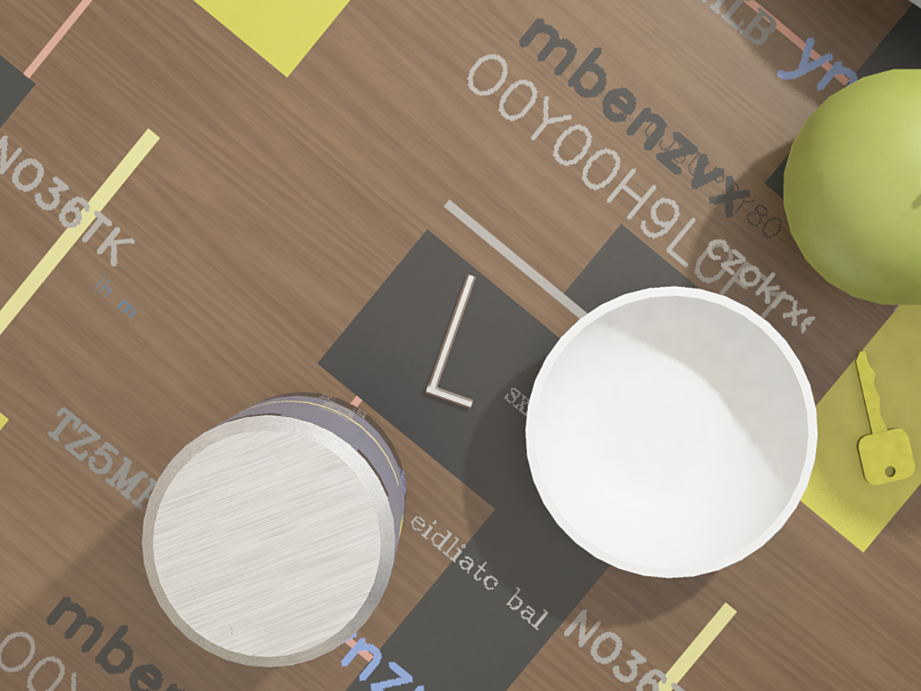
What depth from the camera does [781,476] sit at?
1.726 ft

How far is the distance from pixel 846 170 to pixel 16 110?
11.44 inches

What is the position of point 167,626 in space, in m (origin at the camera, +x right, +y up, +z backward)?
(-0.107, -0.102, -0.547)

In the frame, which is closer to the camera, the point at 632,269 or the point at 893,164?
the point at 893,164

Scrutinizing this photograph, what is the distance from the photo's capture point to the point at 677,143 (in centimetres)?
54.1

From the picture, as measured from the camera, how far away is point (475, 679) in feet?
1.798

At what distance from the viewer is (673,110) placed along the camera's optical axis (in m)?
0.541

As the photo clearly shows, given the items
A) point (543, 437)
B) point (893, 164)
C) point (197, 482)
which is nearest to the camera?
point (197, 482)

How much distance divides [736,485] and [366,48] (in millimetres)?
205

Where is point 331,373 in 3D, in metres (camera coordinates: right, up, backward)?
(-0.047, -0.010, -0.544)

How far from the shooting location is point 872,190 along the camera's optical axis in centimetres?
47.3

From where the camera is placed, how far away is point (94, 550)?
0.546 meters

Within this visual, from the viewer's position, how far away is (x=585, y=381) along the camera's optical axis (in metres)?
0.537

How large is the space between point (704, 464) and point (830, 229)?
0.337 feet

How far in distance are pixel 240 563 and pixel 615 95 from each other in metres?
0.221

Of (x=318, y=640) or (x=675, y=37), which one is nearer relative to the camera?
(x=318, y=640)

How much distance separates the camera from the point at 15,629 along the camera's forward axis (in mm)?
547
